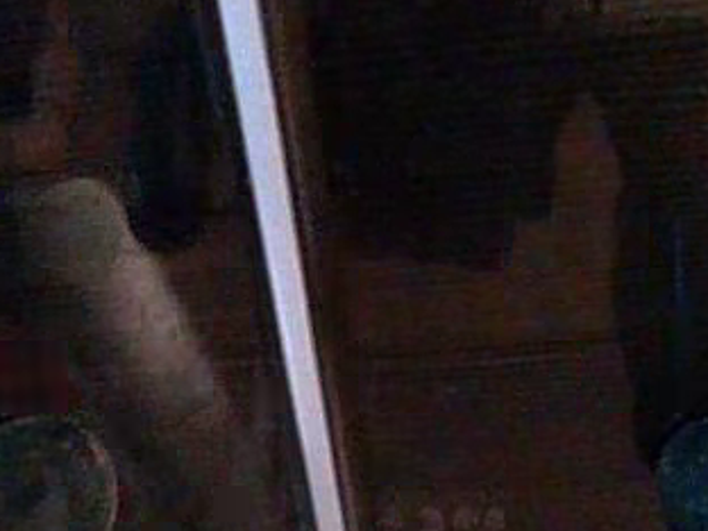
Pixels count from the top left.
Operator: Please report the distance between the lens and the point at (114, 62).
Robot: About 0.090 m.
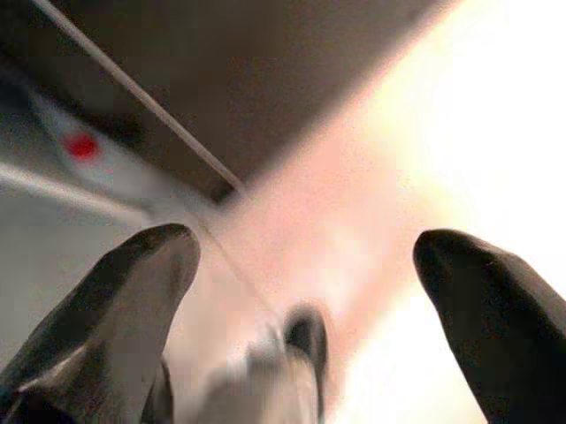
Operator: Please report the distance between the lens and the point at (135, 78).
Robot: About 0.292 m.
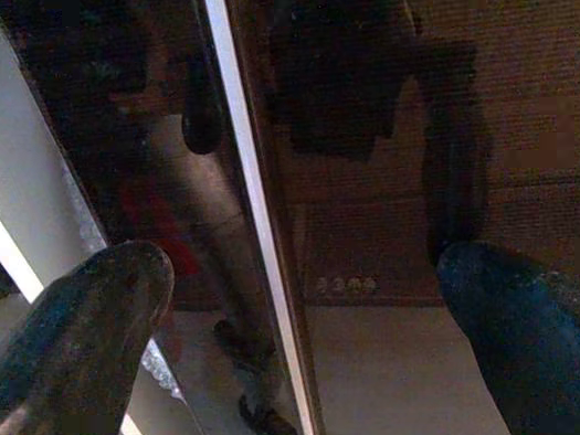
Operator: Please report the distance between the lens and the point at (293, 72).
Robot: About 0.085 m.
